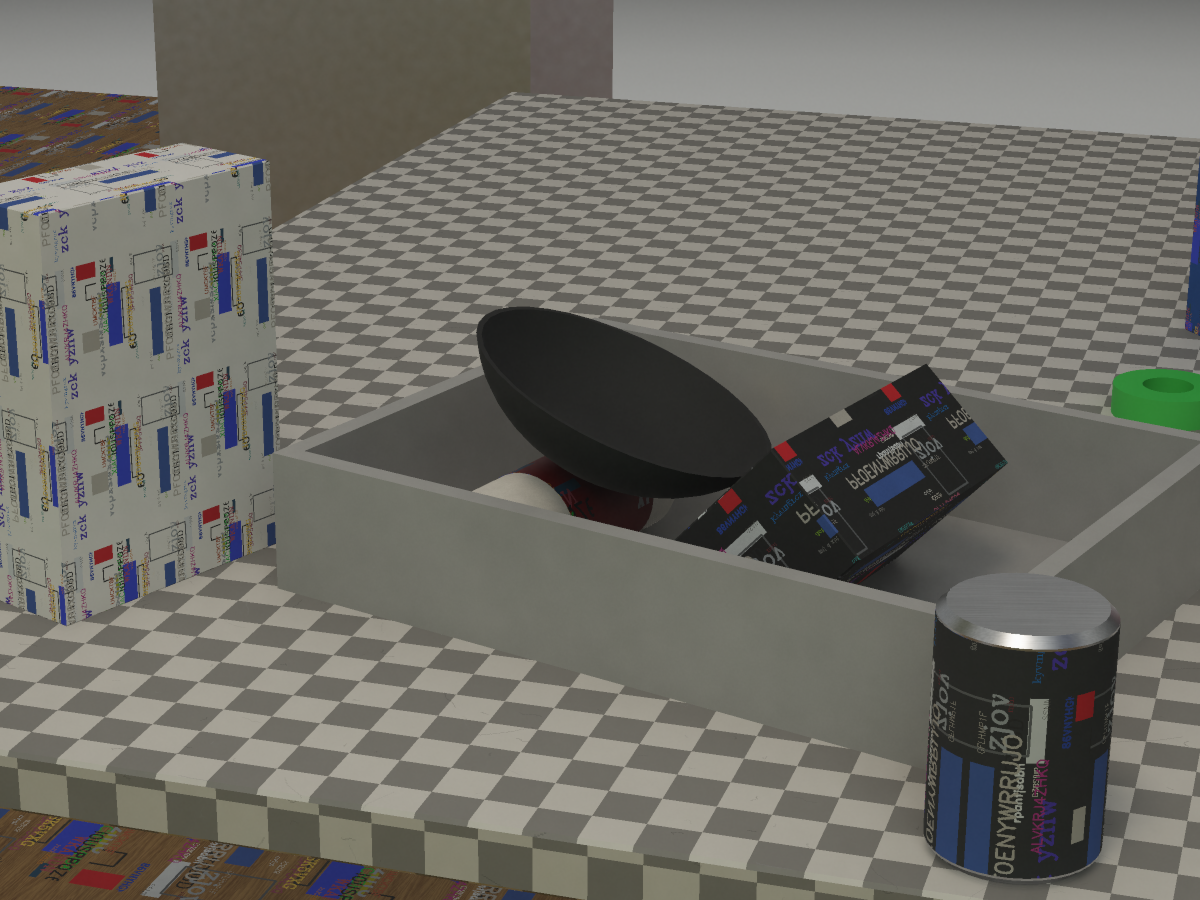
1. Work out how far the box near (855, 484) is from the camera's viewpoint. In m, please. Tell me briefly.
Seen from the camera, the box near (855, 484) lies at a depth of 1.20m.
2. How far is the spot at pixel (1021, 486) from where the picture was taken? In m, please. Tell me briefly.
The estimated depth of the spot at pixel (1021, 486) from the camera is 1.38m.
3. Work out how far the box near (855, 484) is from the bowl near (616, 405). In m, please. Tell me briefly.
The straight-line distance between the box near (855, 484) and the bowl near (616, 405) is 0.20m.
4. I'm checking: the spot at pixel (960, 615) further than 0.45m from the camera? (yes/no)
Yes.
5. How far into the scene is the spot at pixel (7, 340), counting from the camera? In m, please. Tell me briefly.
The spot at pixel (7, 340) lies at roughly 1.23m from the camera.
6. Need depth of the bowl near (616, 405) from the camera. In m, please. Tell me briefly.
Looking through the camera, the bowl near (616, 405) is about 1.37m away.
7. How far away does the spot at pixel (77, 245) sit from the point where this was shot? In m, please. Tell me briefly.
The spot at pixel (77, 245) sits 1.22m from the camera.
8. camera to the spot at pixel (1183, 323) distance pls
In m, please. Tell me briefly.
The z-distance from the camera to the spot at pixel (1183, 323) is 1.79m.
